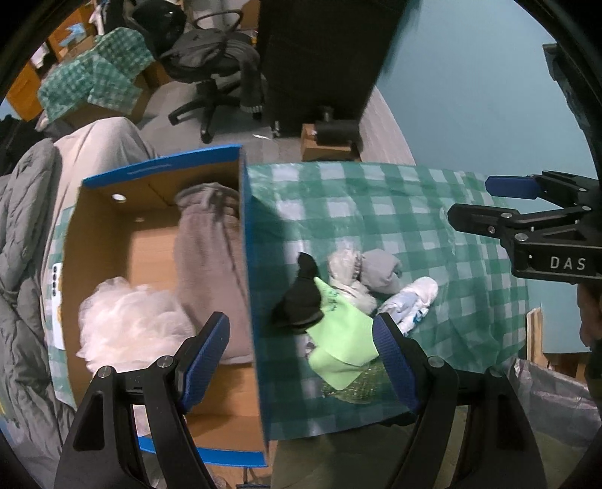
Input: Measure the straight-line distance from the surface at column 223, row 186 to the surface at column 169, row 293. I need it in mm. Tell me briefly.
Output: It comes to 125 millimeters.
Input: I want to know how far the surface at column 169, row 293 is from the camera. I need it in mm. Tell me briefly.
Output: Close to 197 millimeters.
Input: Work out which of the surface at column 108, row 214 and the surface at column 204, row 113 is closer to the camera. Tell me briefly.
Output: Pretty sure it's the surface at column 108, row 214.
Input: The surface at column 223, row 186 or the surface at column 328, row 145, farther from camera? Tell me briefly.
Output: The surface at column 328, row 145 is farther.
